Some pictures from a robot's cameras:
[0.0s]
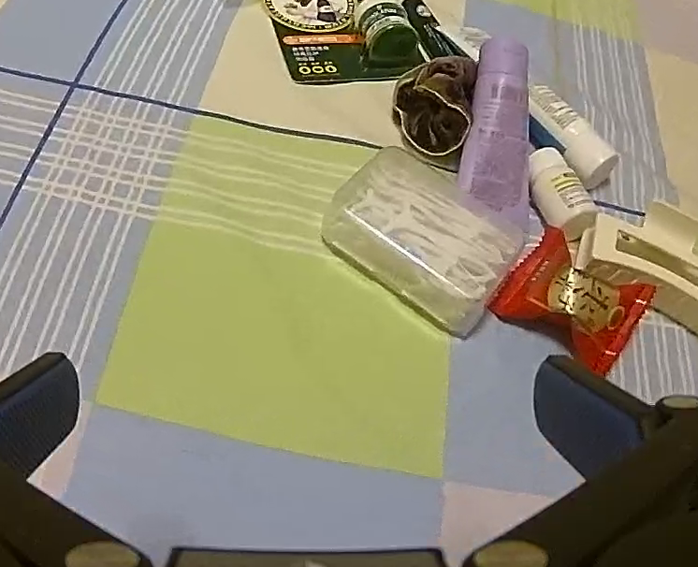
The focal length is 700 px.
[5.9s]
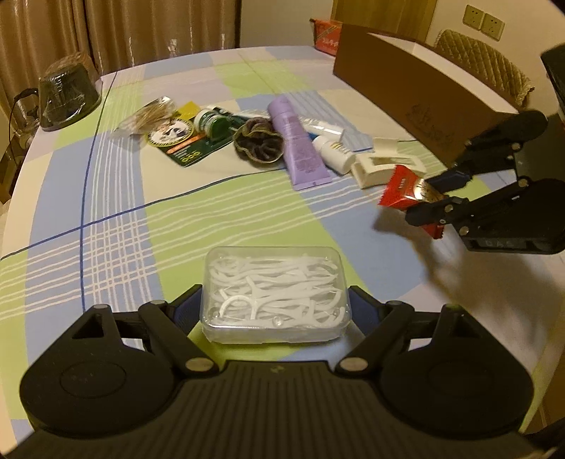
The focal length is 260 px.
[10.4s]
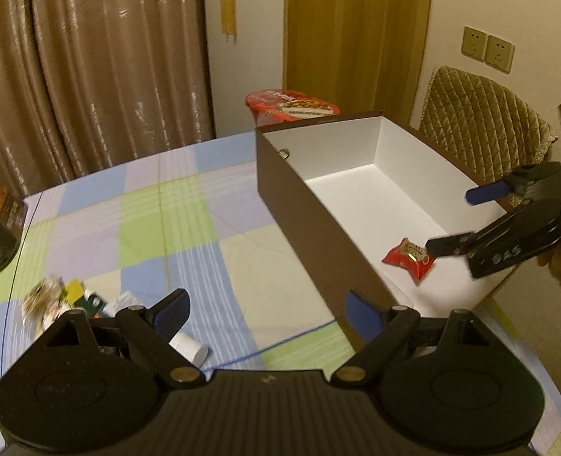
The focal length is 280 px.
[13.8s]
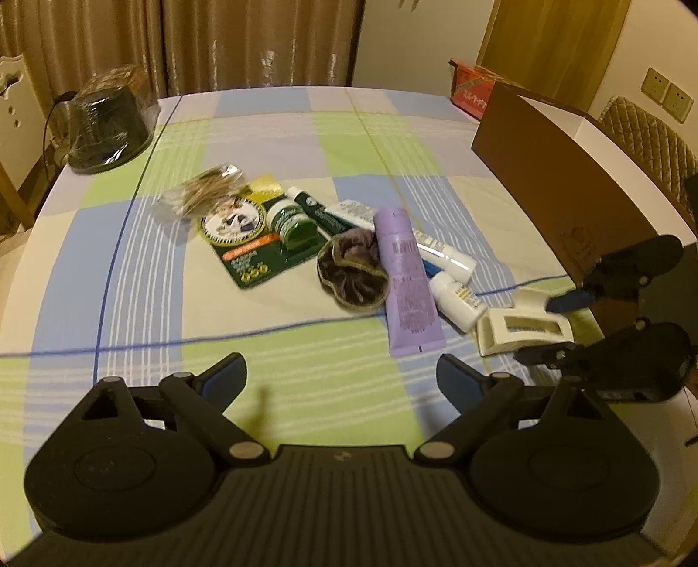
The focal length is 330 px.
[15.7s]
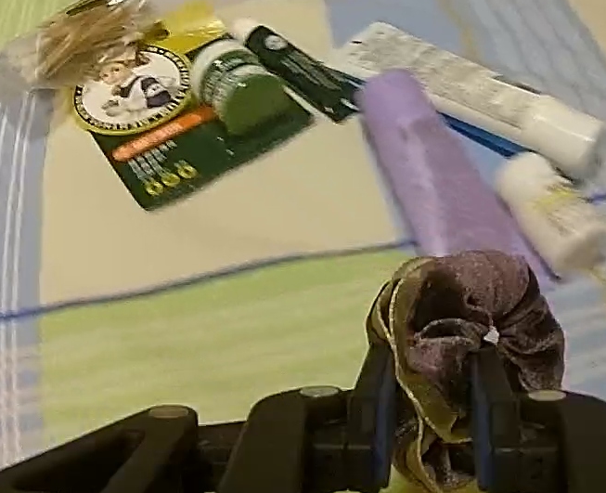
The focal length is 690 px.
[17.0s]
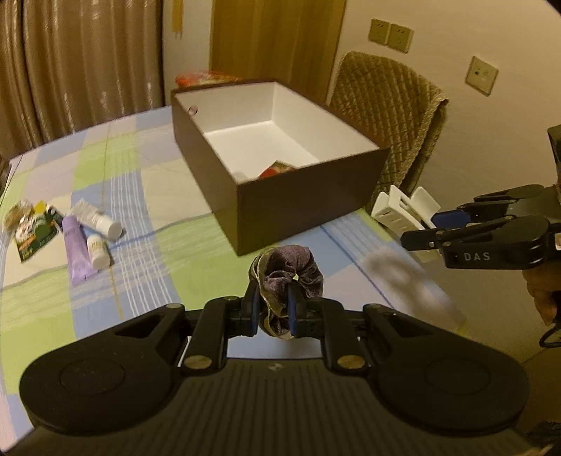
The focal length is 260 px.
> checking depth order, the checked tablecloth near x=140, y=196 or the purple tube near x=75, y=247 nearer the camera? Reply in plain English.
In the comparison between the checked tablecloth near x=140, y=196 and the purple tube near x=75, y=247, the closer to the camera is the purple tube.
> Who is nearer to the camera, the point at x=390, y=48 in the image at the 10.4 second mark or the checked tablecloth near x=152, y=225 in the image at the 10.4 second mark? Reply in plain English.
Comparing the point at x=390, y=48 in the image at the 10.4 second mark with the checked tablecloth near x=152, y=225 in the image at the 10.4 second mark, the nearer to the camera is the checked tablecloth near x=152, y=225 in the image at the 10.4 second mark.
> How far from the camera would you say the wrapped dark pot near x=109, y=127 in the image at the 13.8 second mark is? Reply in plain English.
Looking through the camera, the wrapped dark pot near x=109, y=127 in the image at the 13.8 second mark is about 27.2 centimetres away.
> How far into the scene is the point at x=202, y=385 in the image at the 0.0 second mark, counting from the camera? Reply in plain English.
The point at x=202, y=385 in the image at the 0.0 second mark lies at roughly 27.7 centimetres from the camera.
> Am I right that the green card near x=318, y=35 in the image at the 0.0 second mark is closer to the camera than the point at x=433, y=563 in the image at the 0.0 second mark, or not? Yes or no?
No
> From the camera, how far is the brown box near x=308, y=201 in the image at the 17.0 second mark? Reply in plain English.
The camera's distance to the brown box near x=308, y=201 in the image at the 17.0 second mark comes out to 31.7 centimetres.
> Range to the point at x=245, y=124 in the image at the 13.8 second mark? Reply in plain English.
By my estimate, the point at x=245, y=124 in the image at the 13.8 second mark is 38.1 centimetres from the camera.
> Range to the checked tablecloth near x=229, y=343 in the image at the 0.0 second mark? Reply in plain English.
Looking through the camera, the checked tablecloth near x=229, y=343 in the image at the 0.0 second mark is about 29.0 centimetres away.
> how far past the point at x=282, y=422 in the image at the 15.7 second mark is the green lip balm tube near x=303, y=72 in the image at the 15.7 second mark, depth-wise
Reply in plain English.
Seen from the camera, the green lip balm tube near x=303, y=72 in the image at the 15.7 second mark lies further off than the point at x=282, y=422 in the image at the 15.7 second mark by about 21.2 centimetres.
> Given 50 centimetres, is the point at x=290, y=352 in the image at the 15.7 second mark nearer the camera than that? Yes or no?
Yes
